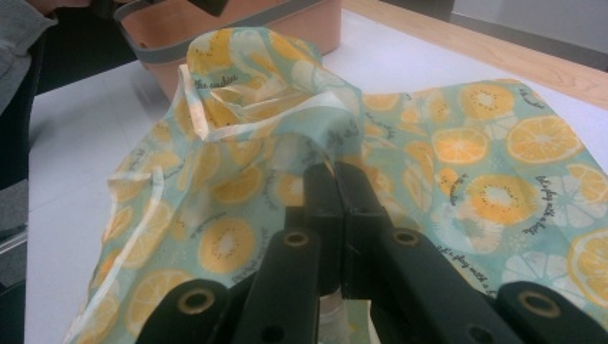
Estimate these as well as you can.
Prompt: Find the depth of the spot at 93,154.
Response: 13.8 inches.

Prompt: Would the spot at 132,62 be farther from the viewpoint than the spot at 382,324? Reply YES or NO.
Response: YES.

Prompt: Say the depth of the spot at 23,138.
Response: 14.5 inches.

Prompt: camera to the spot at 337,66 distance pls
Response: 15.9 inches.

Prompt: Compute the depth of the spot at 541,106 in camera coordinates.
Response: 10.3 inches.

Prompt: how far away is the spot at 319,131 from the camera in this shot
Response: 4.8 inches.

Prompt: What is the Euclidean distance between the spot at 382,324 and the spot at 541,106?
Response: 11.1 inches.

